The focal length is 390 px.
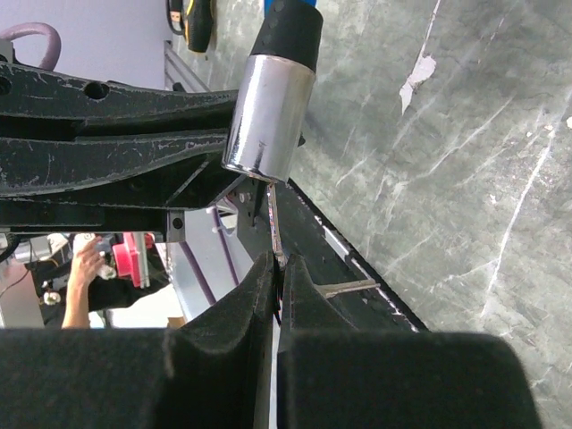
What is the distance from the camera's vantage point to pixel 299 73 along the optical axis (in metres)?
0.128

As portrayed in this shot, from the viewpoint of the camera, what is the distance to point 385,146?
23.0 centimetres

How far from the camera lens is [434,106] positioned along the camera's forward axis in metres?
0.193

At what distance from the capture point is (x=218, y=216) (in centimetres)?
51.9

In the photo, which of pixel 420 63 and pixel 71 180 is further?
pixel 420 63

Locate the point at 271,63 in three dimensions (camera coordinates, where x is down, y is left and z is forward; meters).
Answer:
(-0.049, 0.005, 0.126)

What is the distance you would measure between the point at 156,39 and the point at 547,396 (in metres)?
0.672

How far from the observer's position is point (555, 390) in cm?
16.2

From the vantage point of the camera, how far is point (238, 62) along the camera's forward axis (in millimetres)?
400

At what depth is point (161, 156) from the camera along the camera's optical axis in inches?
6.03

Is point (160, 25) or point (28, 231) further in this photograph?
point (160, 25)

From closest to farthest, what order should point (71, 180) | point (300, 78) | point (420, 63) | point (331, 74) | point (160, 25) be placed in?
point (300, 78), point (71, 180), point (420, 63), point (331, 74), point (160, 25)

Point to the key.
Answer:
[272,219]

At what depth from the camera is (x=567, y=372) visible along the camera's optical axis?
0.156m

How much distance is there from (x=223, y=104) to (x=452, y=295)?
5.95 inches

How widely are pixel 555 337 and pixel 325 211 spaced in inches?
6.81

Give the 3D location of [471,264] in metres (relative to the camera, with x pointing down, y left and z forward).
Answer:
(0.025, -0.093, 0.190)

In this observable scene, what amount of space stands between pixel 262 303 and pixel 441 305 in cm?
15.3
